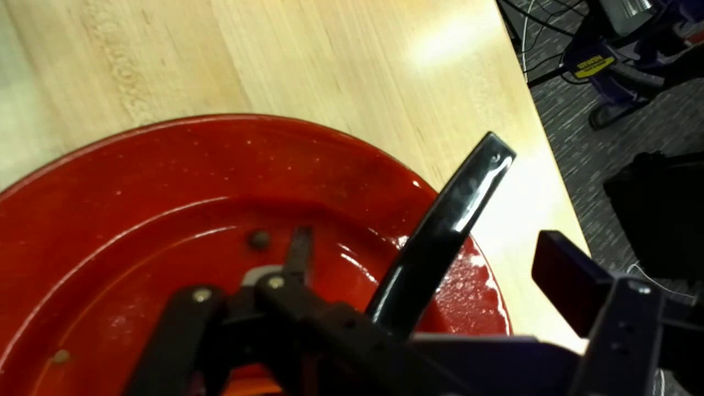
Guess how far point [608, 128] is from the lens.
Maybe 1784 millimetres.
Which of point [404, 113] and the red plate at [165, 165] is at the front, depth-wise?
Looks like the red plate at [165, 165].
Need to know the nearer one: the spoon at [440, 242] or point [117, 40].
The spoon at [440, 242], it seems.
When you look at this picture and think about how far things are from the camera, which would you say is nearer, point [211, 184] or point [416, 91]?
The nearer one is point [211, 184].
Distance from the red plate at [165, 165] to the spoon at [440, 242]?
They're about 111 millimetres apart.
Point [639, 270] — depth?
1767 millimetres from the camera.
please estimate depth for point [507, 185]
That's 251 millimetres.
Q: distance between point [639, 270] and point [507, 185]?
Around 1937 millimetres.
